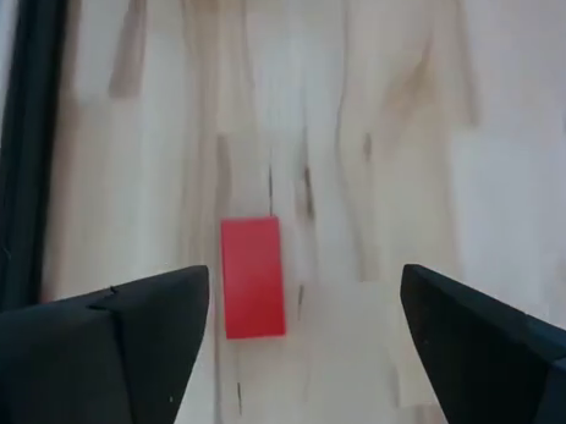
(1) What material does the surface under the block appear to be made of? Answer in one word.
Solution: Wood
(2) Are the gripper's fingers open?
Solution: Yes, they are apart.
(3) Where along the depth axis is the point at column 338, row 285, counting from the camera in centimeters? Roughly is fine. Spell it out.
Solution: twenty-one centimetres
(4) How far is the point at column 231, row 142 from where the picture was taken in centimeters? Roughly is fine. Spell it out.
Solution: twenty-two centimetres
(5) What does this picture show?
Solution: A red rectangular block lies on a light wooden surface, with two dark gripper fingers reaching in from the bottom corners.
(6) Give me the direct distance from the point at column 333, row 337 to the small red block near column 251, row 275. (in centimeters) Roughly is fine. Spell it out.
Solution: five centimetres
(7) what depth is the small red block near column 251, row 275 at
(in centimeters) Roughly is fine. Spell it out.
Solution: twenty centimetres
